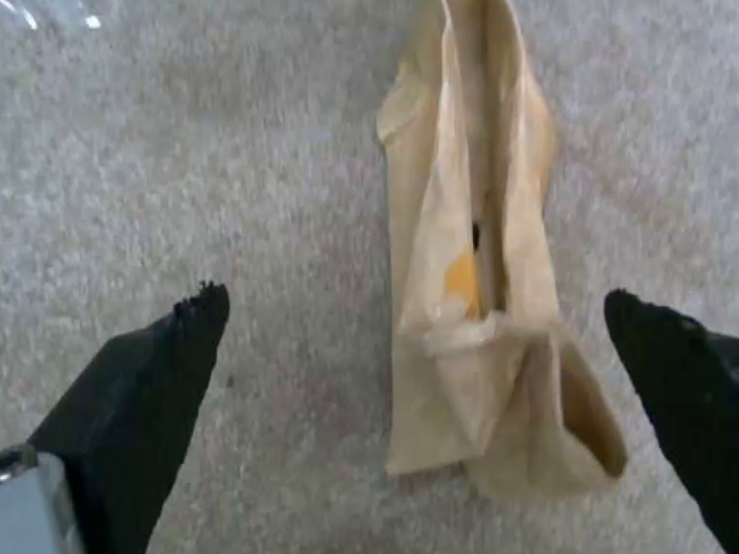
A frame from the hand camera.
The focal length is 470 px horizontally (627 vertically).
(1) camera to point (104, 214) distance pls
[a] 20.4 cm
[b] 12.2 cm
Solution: [a]
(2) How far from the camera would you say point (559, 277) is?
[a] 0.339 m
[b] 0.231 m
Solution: [b]
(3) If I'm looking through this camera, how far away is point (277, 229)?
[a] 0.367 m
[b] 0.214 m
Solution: [b]
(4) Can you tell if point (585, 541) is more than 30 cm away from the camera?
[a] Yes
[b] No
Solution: [b]
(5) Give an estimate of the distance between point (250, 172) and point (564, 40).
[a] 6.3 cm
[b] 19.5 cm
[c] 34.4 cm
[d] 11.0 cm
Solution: [b]
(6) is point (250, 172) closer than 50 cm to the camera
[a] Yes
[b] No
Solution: [a]
